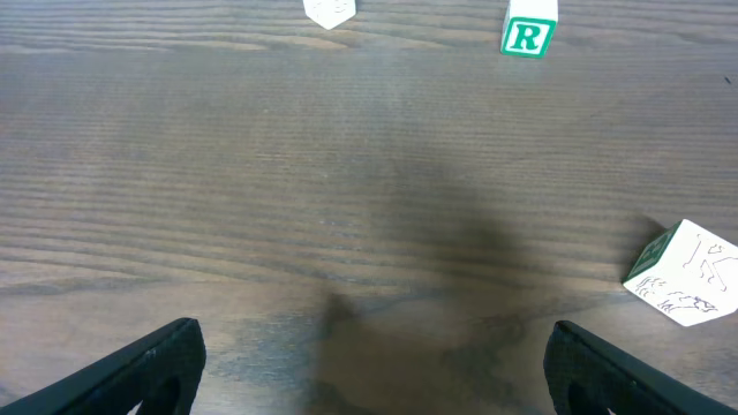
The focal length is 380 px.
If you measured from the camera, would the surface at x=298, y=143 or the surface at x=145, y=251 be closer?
the surface at x=145, y=251
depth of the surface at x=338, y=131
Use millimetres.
240 mm
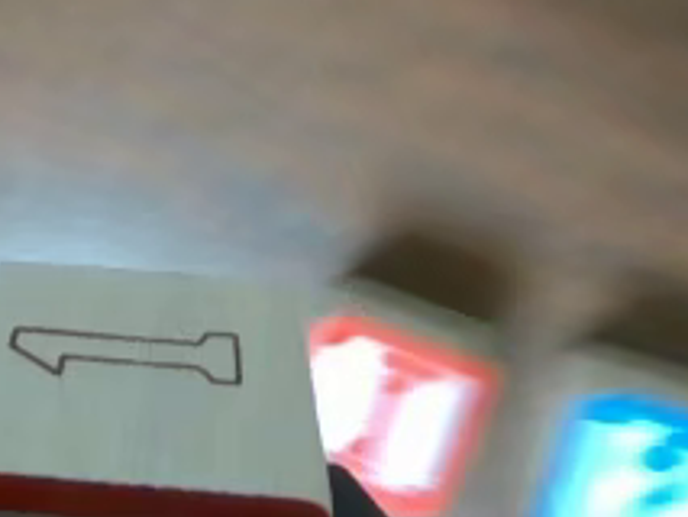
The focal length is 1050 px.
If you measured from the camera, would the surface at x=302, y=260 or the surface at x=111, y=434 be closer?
the surface at x=111, y=434
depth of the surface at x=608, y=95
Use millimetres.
209 mm
